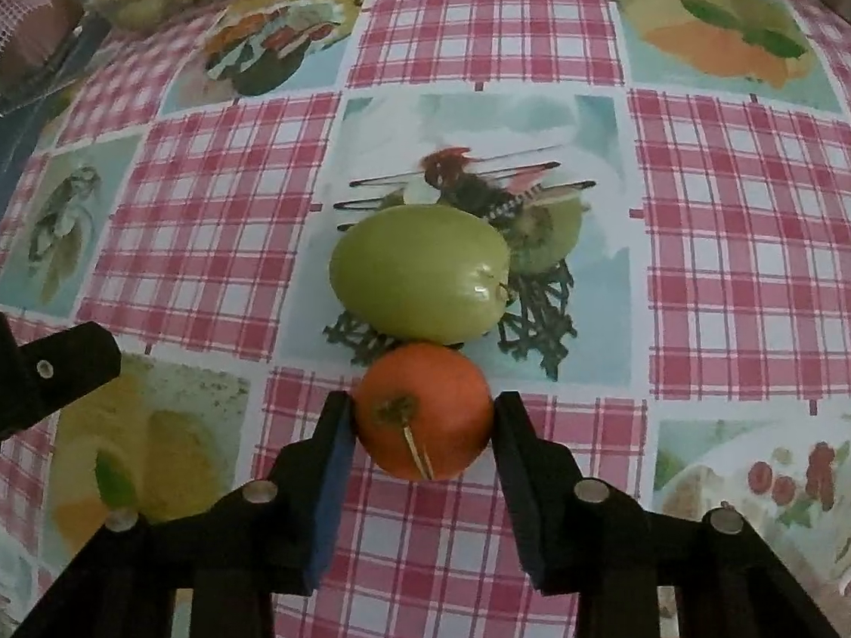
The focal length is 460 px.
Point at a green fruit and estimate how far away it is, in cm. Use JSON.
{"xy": [419, 269], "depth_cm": 11.9}
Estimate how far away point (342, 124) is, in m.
0.189
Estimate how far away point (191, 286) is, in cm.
17.4
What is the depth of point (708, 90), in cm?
15.6
